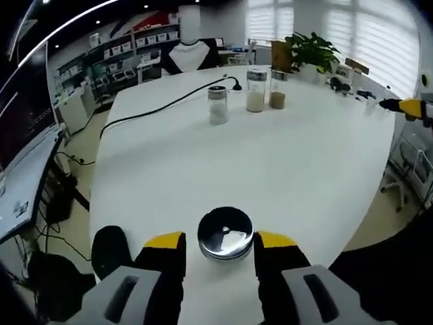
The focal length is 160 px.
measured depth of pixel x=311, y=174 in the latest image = 253 mm.
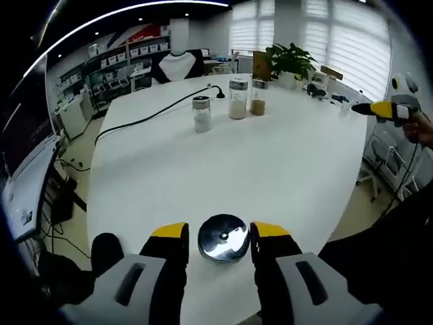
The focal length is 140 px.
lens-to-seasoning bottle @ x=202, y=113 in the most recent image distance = 342 mm.
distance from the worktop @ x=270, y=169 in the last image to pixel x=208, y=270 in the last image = 219 mm.
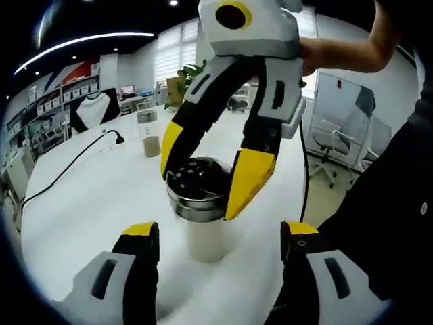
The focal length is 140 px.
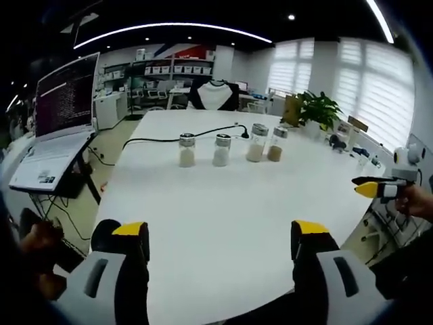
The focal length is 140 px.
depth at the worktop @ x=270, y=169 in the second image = 281 mm.
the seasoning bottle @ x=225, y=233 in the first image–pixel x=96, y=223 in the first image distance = 237 mm.
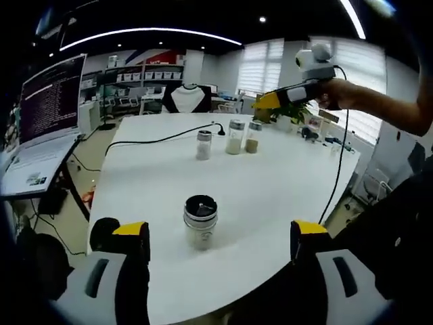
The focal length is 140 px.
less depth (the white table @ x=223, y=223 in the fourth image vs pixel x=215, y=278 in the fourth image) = Pixel x=215, y=278 in the fourth image.
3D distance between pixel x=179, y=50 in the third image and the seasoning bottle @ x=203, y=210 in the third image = 3848 mm.
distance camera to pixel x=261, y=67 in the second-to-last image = 3985 mm.
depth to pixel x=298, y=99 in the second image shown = 692 mm.
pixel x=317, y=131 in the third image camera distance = 1682 mm.
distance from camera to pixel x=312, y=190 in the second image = 238 mm.
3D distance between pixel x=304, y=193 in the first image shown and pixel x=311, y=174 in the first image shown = 50 mm.
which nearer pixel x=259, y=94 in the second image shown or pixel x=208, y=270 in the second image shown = Pixel x=208, y=270 in the second image shown.
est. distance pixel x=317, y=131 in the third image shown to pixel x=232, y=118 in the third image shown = 1634 mm.
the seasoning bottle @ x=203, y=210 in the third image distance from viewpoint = 86 mm.
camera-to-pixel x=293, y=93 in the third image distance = 77 mm.
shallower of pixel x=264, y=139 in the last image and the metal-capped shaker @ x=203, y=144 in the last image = The metal-capped shaker @ x=203, y=144 in the last image.
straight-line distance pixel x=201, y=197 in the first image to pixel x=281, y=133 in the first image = 251 mm.
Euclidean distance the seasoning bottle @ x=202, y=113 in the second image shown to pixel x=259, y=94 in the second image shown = 212 mm.
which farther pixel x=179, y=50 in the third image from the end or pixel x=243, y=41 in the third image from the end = Pixel x=179, y=50 in the third image from the end.
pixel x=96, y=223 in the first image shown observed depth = 195 mm.
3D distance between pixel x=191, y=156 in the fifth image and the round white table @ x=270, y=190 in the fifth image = 277 mm.
